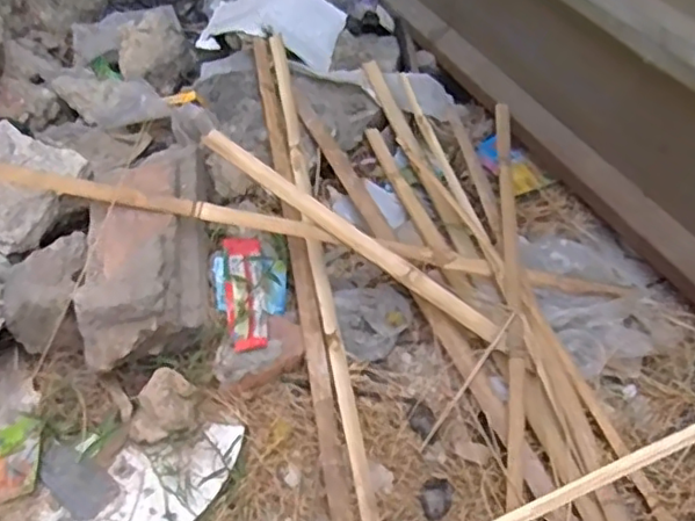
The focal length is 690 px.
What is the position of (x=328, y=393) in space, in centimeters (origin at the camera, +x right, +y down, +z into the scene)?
(-2.5, 17.3, 90.0)

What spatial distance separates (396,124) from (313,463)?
1.965ft

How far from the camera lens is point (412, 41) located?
1340 mm

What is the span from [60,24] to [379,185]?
762 mm

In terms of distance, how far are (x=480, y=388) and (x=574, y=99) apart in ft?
1.598

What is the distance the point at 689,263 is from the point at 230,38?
0.871 meters

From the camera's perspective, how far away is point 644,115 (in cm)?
98.8

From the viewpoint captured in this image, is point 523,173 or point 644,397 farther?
point 523,173

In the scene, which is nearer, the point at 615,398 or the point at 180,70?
the point at 615,398

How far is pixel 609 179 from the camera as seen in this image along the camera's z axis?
41.99 inches

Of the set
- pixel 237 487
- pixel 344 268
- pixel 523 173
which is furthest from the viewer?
pixel 523 173

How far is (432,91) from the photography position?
127.3 centimetres

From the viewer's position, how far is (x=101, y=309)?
82.5 cm

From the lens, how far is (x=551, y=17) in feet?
3.644

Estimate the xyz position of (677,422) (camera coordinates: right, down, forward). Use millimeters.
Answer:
(400, 198, 875)

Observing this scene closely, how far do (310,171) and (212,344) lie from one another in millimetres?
332

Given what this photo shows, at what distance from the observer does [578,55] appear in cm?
107.4

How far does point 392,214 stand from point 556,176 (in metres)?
0.280

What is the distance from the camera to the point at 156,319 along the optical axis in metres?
0.849

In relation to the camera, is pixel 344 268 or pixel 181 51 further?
pixel 181 51

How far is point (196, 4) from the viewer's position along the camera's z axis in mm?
1437

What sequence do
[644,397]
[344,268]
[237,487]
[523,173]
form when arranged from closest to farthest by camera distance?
[237,487] < [644,397] < [344,268] < [523,173]

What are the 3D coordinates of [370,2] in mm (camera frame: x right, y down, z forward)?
(47, -538, 1448)
